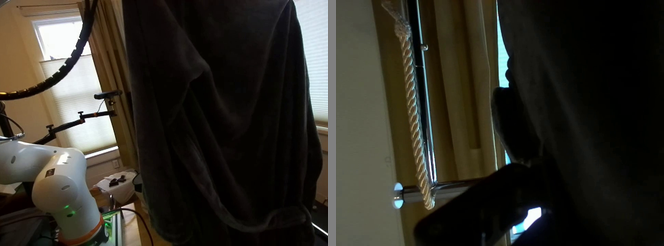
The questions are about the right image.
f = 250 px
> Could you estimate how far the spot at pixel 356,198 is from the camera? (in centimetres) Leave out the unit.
122.7
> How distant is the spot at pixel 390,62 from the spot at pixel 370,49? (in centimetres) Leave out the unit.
17.2
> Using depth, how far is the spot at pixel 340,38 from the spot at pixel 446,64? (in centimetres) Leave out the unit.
53.4
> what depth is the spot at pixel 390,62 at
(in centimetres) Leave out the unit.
111.2
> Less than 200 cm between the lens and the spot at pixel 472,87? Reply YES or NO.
YES
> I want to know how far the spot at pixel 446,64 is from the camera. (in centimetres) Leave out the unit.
106.3
